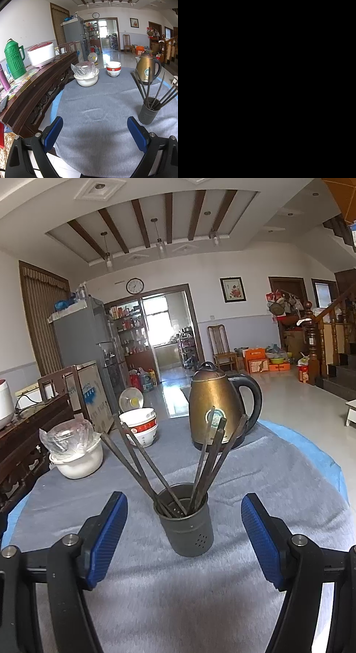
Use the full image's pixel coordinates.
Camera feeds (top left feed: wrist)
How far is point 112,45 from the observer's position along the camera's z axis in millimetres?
4287

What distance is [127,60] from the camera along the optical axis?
9.233 ft

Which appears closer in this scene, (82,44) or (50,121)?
(50,121)

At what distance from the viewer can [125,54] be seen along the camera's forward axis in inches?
139.62

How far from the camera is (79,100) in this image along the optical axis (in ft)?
1.629

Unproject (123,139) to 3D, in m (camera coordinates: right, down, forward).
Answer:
(0.131, 0.193, 0.259)

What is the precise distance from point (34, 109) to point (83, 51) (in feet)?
8.988

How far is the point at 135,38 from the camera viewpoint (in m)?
3.437

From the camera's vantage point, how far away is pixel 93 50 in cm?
389.3

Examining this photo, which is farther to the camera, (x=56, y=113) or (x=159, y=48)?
(x=159, y=48)

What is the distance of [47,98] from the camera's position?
507 mm

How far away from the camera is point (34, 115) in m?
0.377

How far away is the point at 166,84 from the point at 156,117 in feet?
1.217

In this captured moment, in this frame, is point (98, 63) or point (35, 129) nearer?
point (35, 129)

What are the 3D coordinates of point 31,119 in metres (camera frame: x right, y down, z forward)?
(-0.310, 0.158, 0.351)

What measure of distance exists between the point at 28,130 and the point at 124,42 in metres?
4.879

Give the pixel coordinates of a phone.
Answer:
(3, 104)

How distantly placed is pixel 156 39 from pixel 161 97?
5.086 meters
